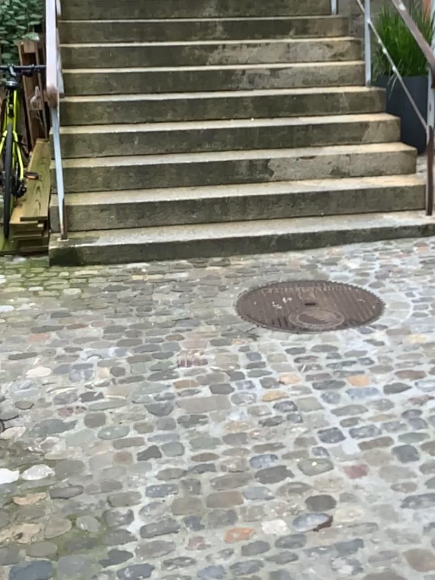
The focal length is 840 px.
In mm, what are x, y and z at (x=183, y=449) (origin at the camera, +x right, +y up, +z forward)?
(-113, -535, 2884)

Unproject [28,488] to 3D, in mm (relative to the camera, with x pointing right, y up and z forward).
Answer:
(-589, -620, 2686)

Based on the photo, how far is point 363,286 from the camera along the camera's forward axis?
14.0ft

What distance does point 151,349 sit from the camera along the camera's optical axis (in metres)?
3.64

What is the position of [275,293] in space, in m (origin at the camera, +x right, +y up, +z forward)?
(0.28, -0.02, 4.15)

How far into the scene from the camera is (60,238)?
4.86m

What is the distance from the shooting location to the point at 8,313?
13.2ft

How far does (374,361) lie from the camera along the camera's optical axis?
3443mm

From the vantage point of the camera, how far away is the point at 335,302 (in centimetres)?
401

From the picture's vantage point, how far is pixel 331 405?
3.13 meters

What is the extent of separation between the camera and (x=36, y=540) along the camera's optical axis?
2448 millimetres

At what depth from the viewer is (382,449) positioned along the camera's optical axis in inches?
111
